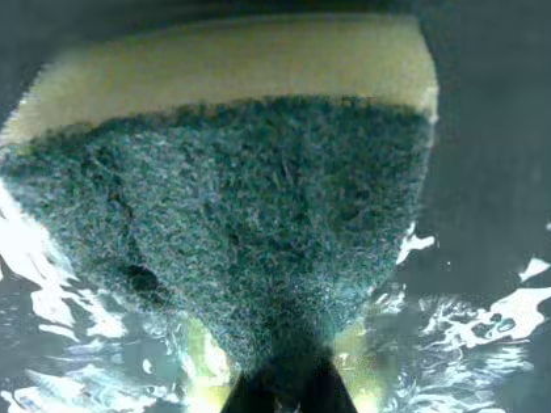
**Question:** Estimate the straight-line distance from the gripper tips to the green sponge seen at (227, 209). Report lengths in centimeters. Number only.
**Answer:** 4.6

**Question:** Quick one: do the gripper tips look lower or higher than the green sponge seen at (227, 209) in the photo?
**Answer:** lower

